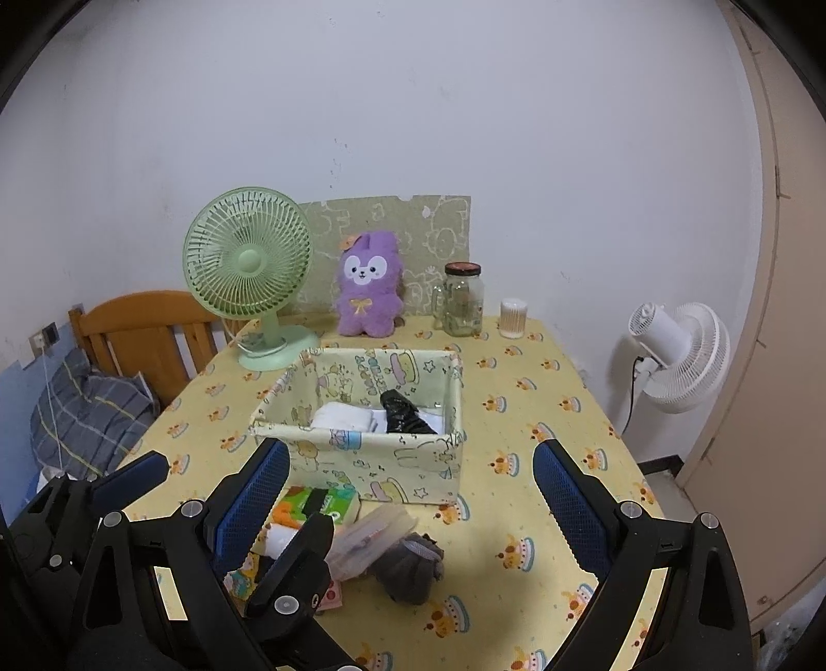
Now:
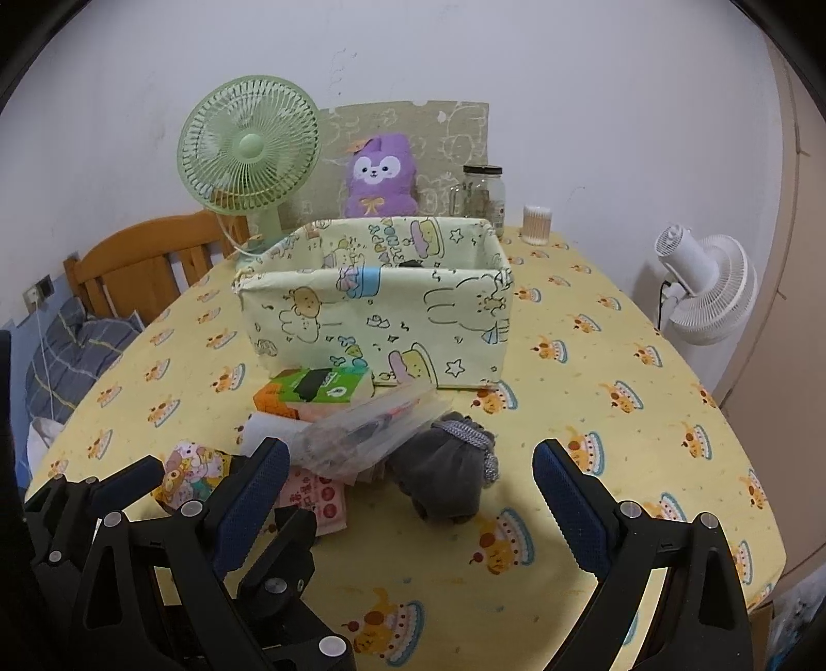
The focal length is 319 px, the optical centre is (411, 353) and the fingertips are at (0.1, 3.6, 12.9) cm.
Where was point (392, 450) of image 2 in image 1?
[372, 561]
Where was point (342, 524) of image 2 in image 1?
[339, 603]
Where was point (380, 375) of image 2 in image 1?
[364, 495]
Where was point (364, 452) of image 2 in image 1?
[353, 565]
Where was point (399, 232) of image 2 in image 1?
[381, 362]
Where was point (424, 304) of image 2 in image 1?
[394, 456]
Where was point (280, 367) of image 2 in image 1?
[287, 484]
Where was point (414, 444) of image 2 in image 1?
[387, 556]
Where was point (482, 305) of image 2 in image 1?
[437, 457]
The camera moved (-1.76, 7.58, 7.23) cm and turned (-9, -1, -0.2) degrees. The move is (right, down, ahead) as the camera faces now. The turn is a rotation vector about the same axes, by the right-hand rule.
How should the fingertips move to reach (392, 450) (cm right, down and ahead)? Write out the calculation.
Same point in image 1: (372, 561)
Lens distortion: too large to triangulate
Estimated depth ≈ 14.6 cm
Right of the camera ≈ -0.9 cm
Down from the camera ≈ 4.6 cm
Offset = (right, down, depth) - fingertips = (-0.9, 4.6, 14.6) - (0.1, 3.6, 12.9) = (-1.0, 1.0, 1.7) cm
Between the fingers? maybe
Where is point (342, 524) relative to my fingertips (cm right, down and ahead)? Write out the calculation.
Same point in image 1: (339, 603)
Lens distortion: too large to triangulate
Estimated depth ≈ 14.9 cm
Right of the camera ≈ -3.7 cm
Down from the camera ≈ 9.1 cm
Offset = (right, down, depth) - fingertips = (-3.7, 9.1, 14.9) - (0.1, 3.6, 12.9) = (-3.8, 5.5, 2.0) cm
Between the fingers? no
